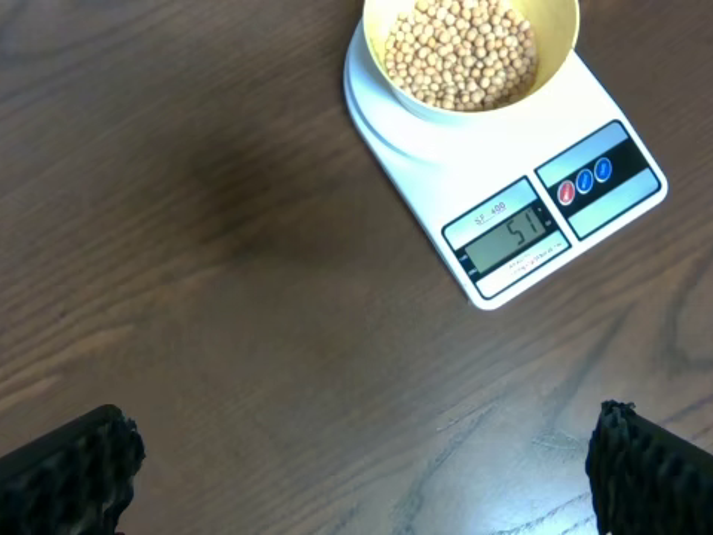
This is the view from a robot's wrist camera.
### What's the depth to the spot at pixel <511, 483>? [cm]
29.9

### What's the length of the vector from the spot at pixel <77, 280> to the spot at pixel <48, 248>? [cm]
3.4

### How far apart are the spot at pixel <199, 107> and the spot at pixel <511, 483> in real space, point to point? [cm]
33.7

